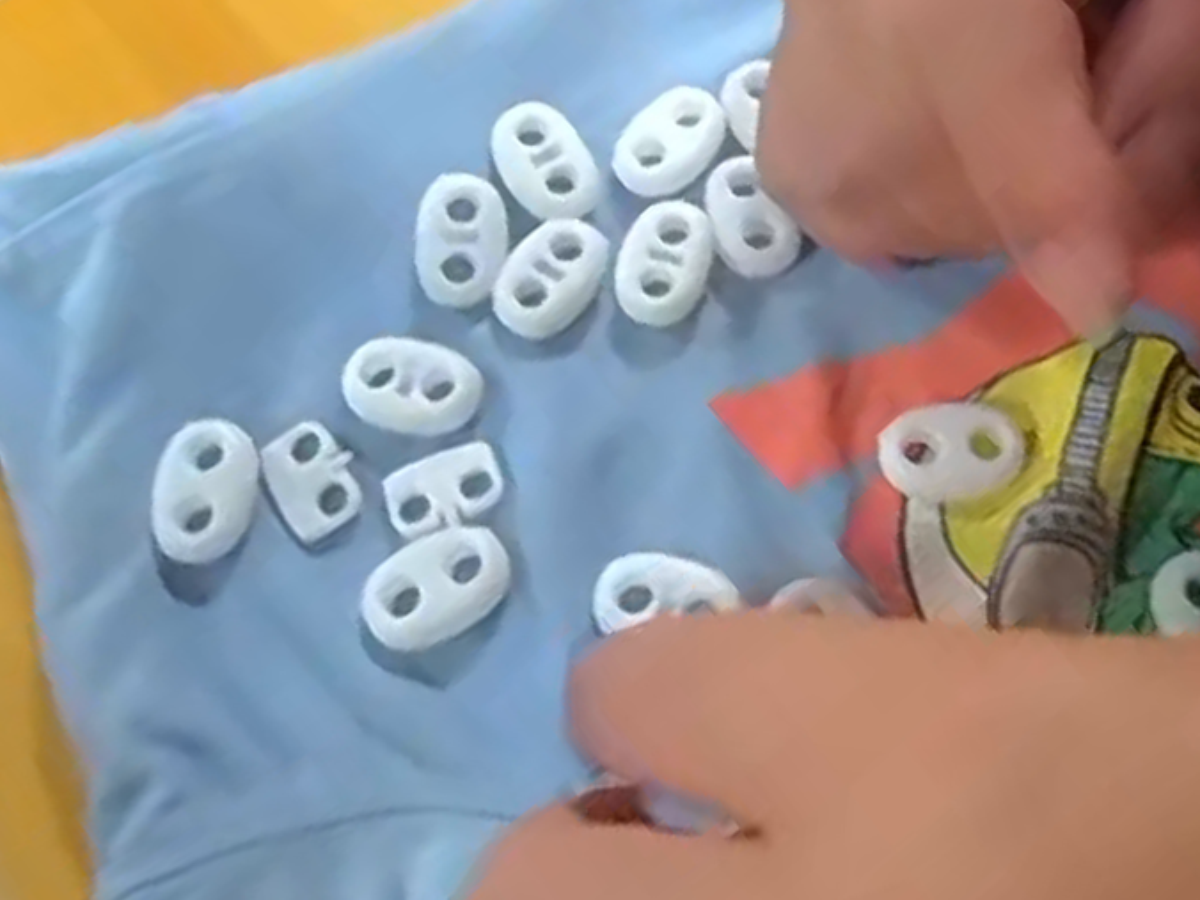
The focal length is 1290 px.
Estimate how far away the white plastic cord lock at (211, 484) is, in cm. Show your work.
Endpoints: (206, 418), (206, 567)
Actual span ~ 2.3 cm
Span in the image = 567 - 418 = 149 px
Depth = focal length * actual span / span in the image = 1290 * 2.3 / 149 = 19.9 cm
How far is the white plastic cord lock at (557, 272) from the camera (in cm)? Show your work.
Endpoints: (588, 222), (513, 334)
Actual span ~ 2.2 cm
Span in the image = sqrt((588 - 513)**2 + (334 - 222)**2) = 135 px
Depth = focal length * actual span / span in the image = 1290 * 2.2 / 135 = 21.0 cm
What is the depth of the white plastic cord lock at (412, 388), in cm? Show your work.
Endpoints: (341, 387), (485, 387)
Actual span ~ 2.3 cm
Span in the image = 485 - 341 = 144 px
Depth = focal length * actual span / span in the image = 1290 * 2.3 / 144 = 20.6 cm
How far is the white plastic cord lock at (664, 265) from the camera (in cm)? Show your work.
Endpoints: (664, 201), (664, 330)
Actual span ~ 2.2 cm
Span in the image = 330 - 201 = 129 px
Depth = focal length * actual span / span in the image = 1290 * 2.2 / 129 = 22.0 cm
